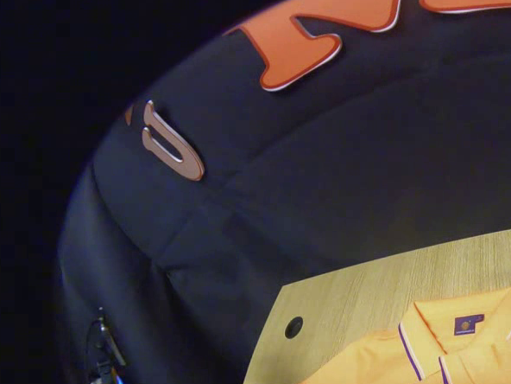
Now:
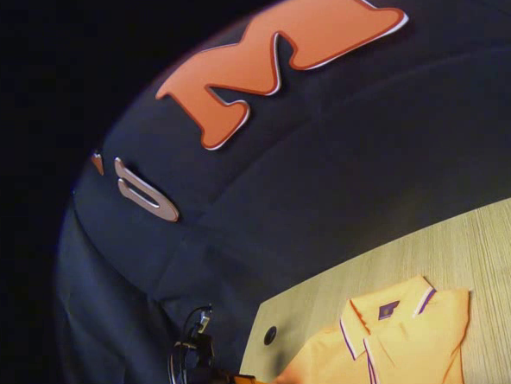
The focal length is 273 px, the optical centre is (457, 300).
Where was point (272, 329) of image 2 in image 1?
[297, 320]
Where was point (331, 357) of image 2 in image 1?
[385, 371]
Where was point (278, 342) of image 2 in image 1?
[304, 336]
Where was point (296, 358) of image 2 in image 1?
[331, 363]
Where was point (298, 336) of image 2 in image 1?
[332, 334]
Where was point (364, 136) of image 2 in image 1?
[479, 107]
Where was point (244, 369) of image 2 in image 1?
[256, 364]
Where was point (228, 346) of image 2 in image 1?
[236, 329]
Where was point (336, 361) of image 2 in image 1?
[392, 377]
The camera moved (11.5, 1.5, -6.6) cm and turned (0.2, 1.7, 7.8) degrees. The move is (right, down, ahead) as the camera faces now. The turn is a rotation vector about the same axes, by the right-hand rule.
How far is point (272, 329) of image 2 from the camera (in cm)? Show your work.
In image 1: (297, 320)
Lens distortion: too large to triangulate
Depth ≈ 56.2 cm
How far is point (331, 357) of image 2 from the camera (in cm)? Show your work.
In image 1: (385, 371)
Lens distortion: too large to triangulate
Depth ≈ 40.9 cm
